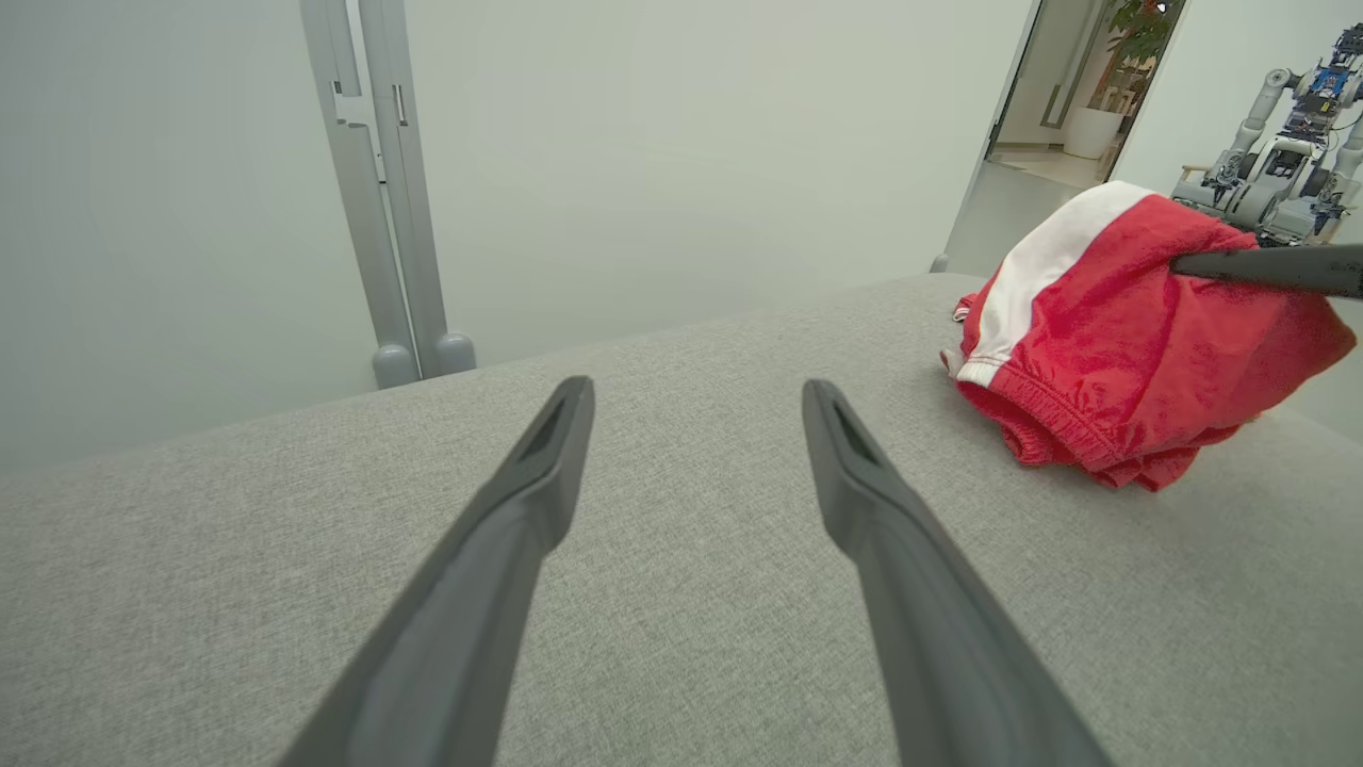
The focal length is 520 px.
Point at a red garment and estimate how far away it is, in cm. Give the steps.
Pixel: (1123, 358)
Endpoints: (1041, 223), (1221, 440)
Span in the image = sqrt((1221 - 1041)**2 + (440 - 223)**2) = 282 px
True span ~ 15.2 cm
Depth = focal length * true span / span in the image = 520 * 15.2 / 282 = 28.0 cm
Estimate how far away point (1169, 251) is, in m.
0.274
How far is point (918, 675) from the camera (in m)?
0.059
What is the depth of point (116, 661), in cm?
16.0
